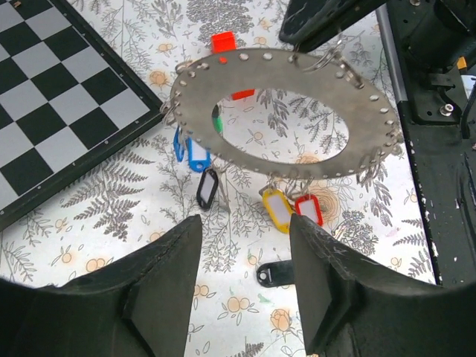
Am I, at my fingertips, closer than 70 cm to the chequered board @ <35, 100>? yes
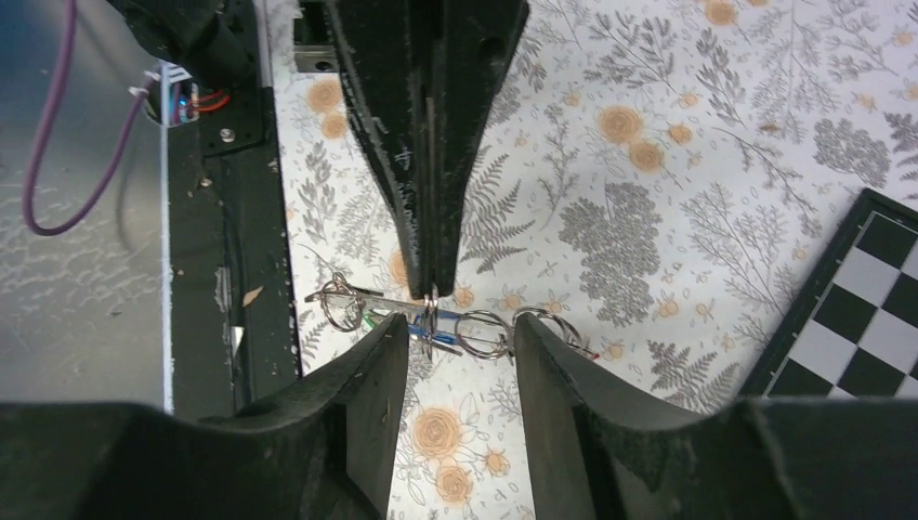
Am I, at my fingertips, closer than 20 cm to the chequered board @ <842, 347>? no
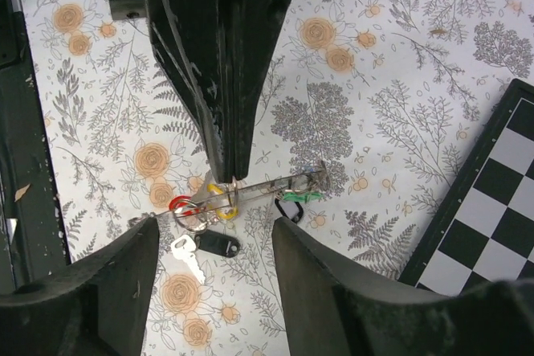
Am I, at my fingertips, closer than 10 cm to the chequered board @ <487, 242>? no
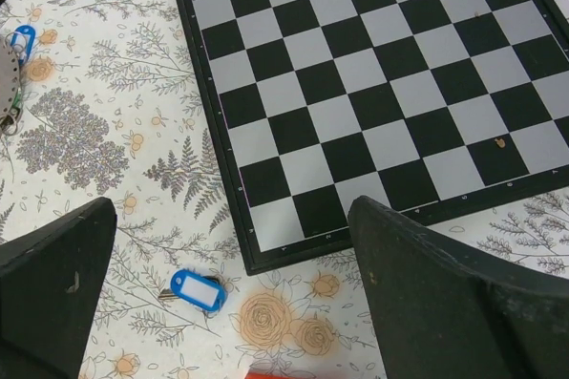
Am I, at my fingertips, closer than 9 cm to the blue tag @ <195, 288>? no
